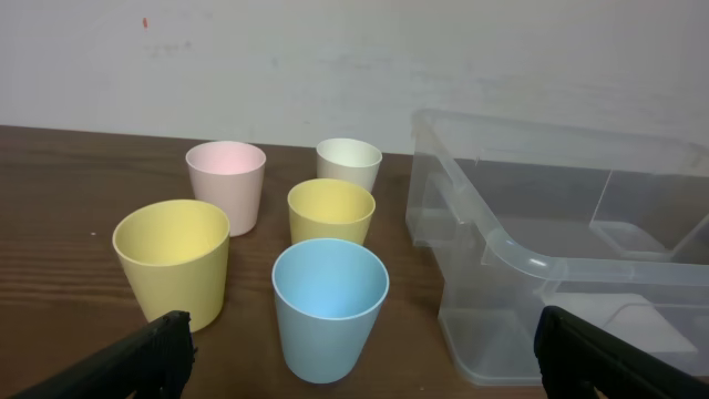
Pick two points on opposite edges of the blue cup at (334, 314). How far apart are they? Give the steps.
Physical span: about 9.8 cm
Edge pixels: (325, 238), (343, 377)
Apparent span = sqrt((343 - 325)^2 + (377 - 238)^2) = 140 px
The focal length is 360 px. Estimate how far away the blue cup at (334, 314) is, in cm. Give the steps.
Depth = focal length * physical span / apparent span = 360 * 9.8 / 140 = 25.2 cm
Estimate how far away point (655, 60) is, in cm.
59.5
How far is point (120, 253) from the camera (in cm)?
22.4
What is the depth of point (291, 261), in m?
0.251
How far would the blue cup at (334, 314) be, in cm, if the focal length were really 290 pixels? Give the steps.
Depth = focal length * physical span / apparent span = 290 * 9.8 / 140 = 20.3 cm
